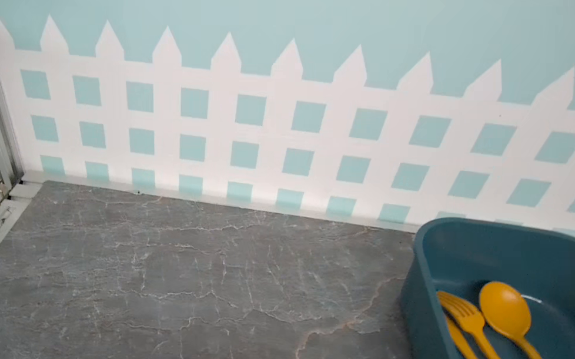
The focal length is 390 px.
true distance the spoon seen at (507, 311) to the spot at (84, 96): 449 mm.
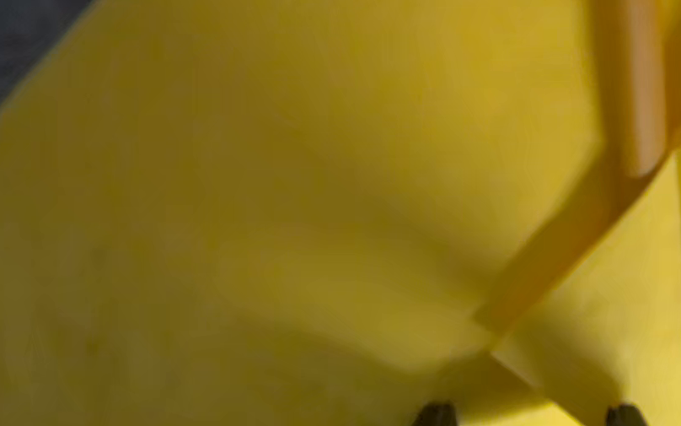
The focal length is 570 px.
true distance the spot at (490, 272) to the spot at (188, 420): 46 mm.
